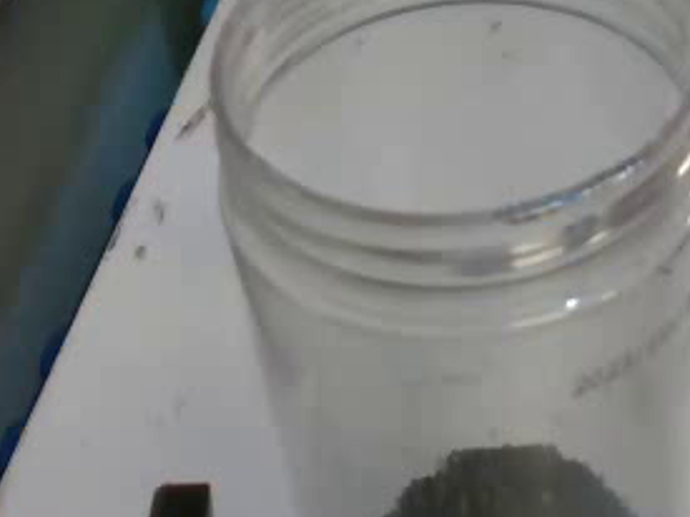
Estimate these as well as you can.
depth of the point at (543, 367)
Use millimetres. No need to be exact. 186 mm
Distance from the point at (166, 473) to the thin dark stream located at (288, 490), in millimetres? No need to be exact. not in frame
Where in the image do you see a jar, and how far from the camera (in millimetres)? (475, 304), 177 mm
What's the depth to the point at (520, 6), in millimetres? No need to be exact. 213 mm
